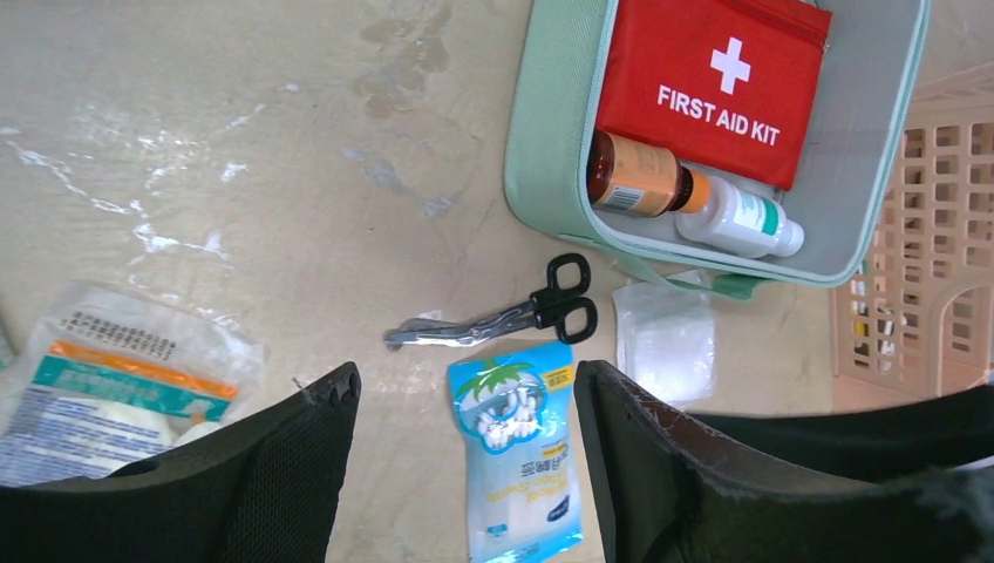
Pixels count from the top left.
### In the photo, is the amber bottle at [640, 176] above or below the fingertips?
In the photo, the amber bottle at [640, 176] is above the fingertips.

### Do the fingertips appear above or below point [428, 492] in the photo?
The fingertips appear above point [428, 492] in the photo.

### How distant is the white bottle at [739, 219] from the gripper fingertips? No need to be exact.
The gap is 25 centimeters.

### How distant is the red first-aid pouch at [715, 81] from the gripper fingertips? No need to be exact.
The gap is 29 centimeters.

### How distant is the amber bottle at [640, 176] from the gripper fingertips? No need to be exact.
The gap is 19 centimeters.

